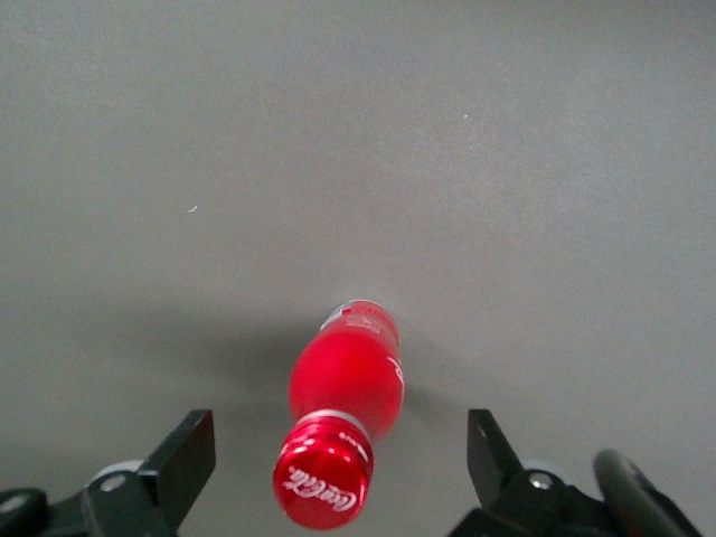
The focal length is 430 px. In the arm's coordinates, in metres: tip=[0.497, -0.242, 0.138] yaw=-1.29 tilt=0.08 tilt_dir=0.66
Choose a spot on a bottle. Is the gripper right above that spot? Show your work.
Bottle: pixel (345, 380)
Where the gripper would land: (336, 417)
Error right in the picture ≈ 0.005 m
Error up in the picture ≈ 0.016 m
Picture right, in the arm's axes = (cos(yaw), sin(yaw)) = (cos(-1.29), sin(-1.29)) = (0.277, -0.961)
Picture up, in the arm's axes = (-sin(yaw), cos(yaw)) = (0.961, 0.277)
Move = error right × picture right + error up × picture up = 0.005 × (0.277, -0.961) + 0.016 × (0.961, 0.277) = (0.017, 0.000) m
Target = tip + move = (0.497, -0.242) + (0.017, 0.000) = (0.514, -0.242) m
Length of the move = √(0.017² + 0.000²) = 0.017 m
Lined up (within 0.02 m)? 0.017 < 0.02, so yes
